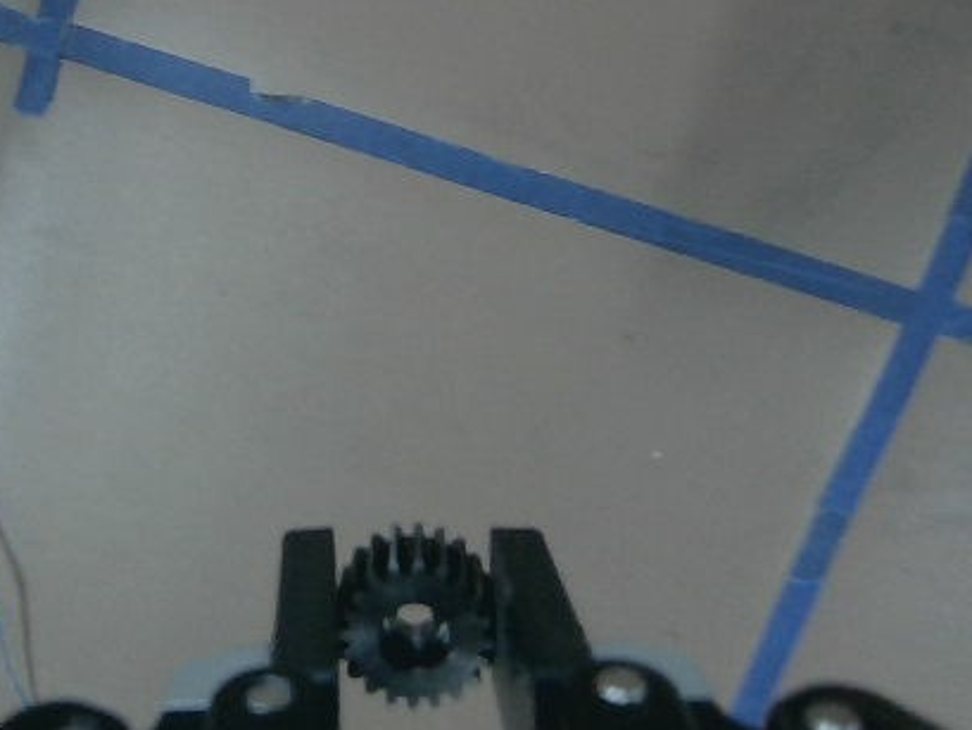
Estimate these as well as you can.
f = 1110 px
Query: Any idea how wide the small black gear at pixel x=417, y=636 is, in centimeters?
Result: Approximately 1.8 cm.
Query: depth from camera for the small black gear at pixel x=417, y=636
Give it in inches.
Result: That's 5.3 in.
